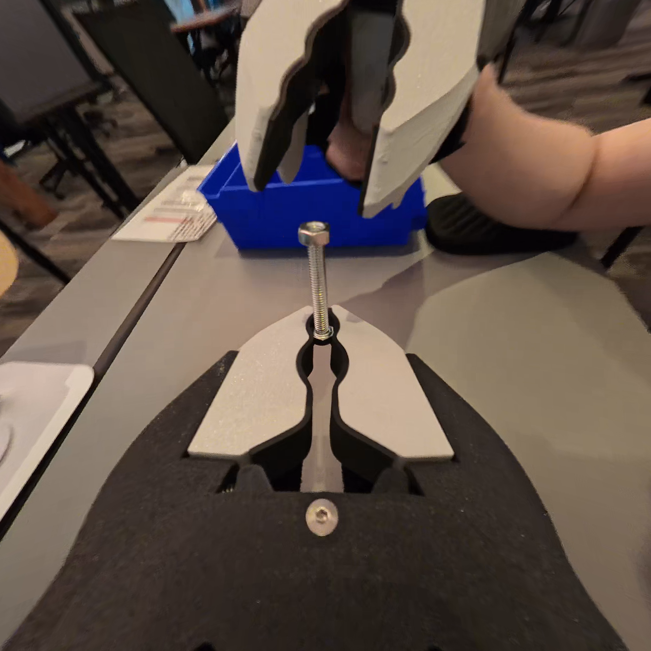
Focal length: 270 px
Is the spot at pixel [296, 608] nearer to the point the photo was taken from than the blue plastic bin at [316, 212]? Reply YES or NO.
YES

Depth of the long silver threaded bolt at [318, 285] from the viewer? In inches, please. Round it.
~4 in

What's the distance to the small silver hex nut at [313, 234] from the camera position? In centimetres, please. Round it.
~8 cm

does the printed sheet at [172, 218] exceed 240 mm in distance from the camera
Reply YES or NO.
YES

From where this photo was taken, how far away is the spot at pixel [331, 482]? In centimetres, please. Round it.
~23 cm

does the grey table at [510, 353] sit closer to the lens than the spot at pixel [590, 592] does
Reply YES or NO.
NO

